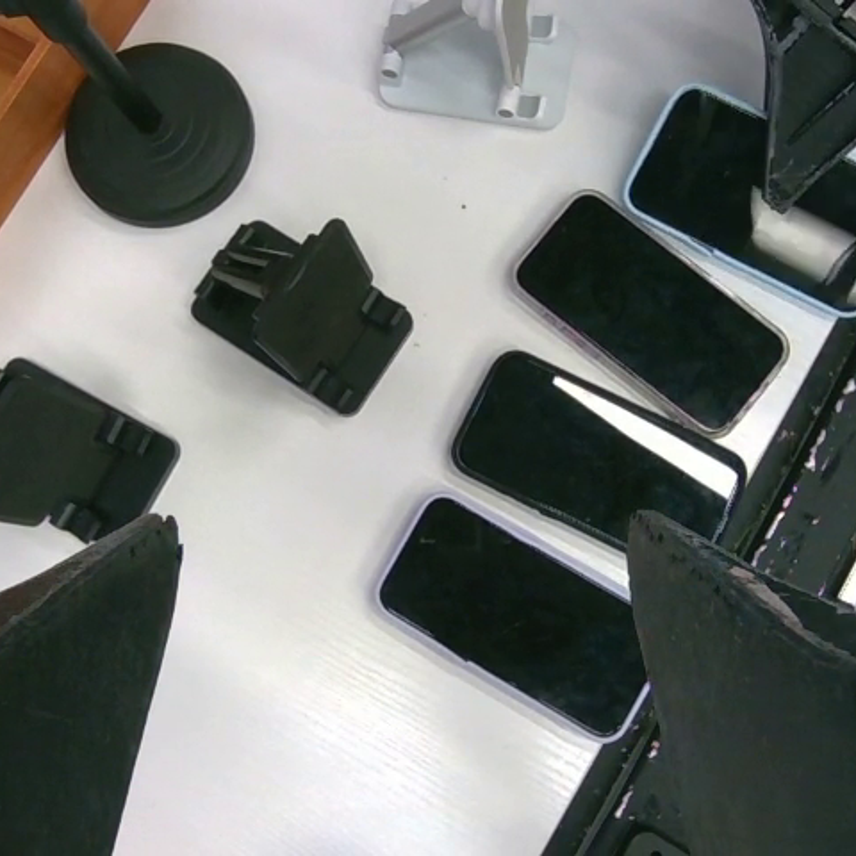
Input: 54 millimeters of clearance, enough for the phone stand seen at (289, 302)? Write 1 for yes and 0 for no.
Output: 0
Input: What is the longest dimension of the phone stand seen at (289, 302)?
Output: 106 millimeters
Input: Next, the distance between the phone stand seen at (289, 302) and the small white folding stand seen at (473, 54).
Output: 215 millimeters
